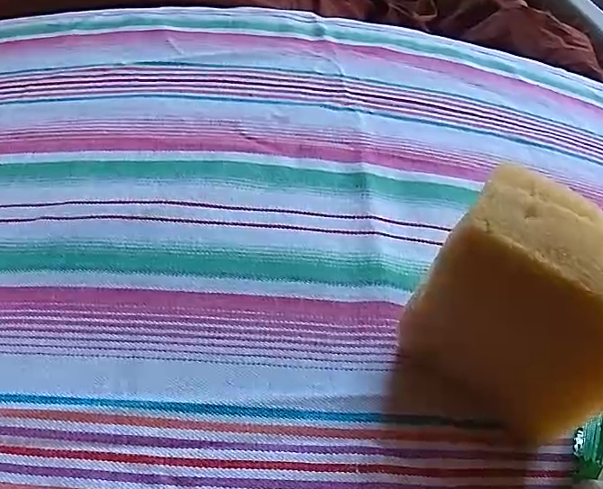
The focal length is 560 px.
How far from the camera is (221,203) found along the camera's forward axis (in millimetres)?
191

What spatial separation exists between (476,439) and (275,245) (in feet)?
0.283

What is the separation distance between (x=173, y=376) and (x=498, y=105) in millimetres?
227

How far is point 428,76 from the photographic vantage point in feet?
0.935

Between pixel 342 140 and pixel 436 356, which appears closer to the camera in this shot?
pixel 436 356

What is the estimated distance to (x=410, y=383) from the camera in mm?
151

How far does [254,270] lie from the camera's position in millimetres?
171

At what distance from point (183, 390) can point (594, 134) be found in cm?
27.2

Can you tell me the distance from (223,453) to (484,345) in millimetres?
70

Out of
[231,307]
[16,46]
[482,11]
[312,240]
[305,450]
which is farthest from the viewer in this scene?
[482,11]

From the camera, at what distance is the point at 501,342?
124 mm

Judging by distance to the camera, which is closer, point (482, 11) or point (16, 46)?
point (16, 46)

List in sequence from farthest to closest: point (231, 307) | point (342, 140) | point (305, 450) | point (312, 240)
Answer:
1. point (342, 140)
2. point (312, 240)
3. point (231, 307)
4. point (305, 450)

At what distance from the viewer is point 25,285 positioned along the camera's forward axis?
155mm

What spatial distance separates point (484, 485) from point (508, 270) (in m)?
0.062

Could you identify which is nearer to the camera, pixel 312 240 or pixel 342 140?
pixel 312 240

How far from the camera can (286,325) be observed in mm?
158

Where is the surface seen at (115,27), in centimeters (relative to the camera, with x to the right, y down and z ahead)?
(-9.7, -12.8, 28.4)

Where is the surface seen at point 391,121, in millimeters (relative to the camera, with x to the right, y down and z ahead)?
(41, -57, 246)

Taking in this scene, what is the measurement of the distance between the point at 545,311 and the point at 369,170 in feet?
0.384

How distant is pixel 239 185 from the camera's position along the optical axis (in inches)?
7.80

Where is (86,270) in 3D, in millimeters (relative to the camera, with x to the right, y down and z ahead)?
(-66, 6, 162)

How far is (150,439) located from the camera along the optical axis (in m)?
0.127
